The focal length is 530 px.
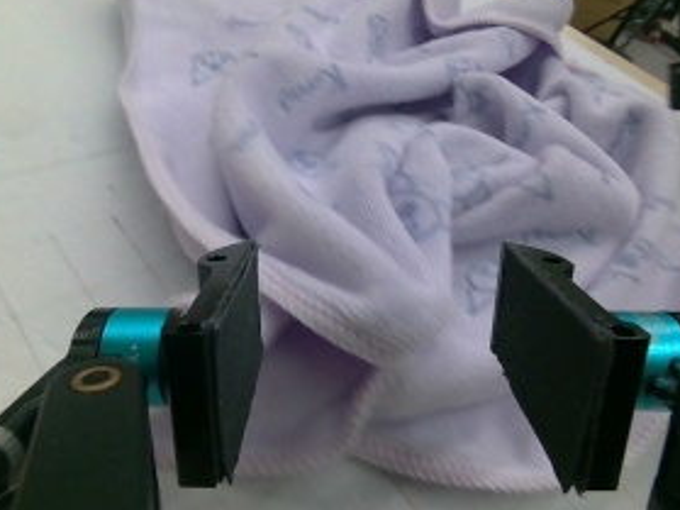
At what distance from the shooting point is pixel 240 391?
80mm

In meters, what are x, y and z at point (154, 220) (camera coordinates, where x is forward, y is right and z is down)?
(0.177, -0.062, -0.011)

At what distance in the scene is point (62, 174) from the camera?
179 millimetres

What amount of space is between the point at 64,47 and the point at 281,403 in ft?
0.65

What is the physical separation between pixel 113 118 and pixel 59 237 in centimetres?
6.7

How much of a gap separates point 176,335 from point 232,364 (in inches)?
0.45

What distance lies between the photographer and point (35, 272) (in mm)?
150

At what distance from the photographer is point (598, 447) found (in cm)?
7.2

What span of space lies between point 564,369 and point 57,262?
14.1cm

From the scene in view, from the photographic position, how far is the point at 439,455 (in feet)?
0.43

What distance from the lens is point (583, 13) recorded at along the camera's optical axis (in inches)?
98.18

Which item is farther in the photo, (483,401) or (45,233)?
(45,233)

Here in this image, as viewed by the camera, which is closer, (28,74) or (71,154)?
(71,154)

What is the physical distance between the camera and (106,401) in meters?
0.06

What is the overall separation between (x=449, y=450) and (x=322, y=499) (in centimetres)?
3.4

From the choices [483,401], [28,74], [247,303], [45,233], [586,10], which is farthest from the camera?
[586,10]

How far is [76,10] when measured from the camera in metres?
0.25

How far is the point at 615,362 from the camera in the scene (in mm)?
69

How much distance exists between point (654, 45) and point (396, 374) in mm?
3209

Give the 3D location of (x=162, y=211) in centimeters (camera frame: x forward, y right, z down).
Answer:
(18.1, -6.1, -1.5)

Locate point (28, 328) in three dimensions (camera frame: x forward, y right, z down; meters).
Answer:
(0.138, -0.083, 0.020)

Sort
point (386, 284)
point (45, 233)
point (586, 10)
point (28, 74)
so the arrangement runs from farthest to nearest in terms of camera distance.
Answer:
point (586, 10)
point (28, 74)
point (45, 233)
point (386, 284)
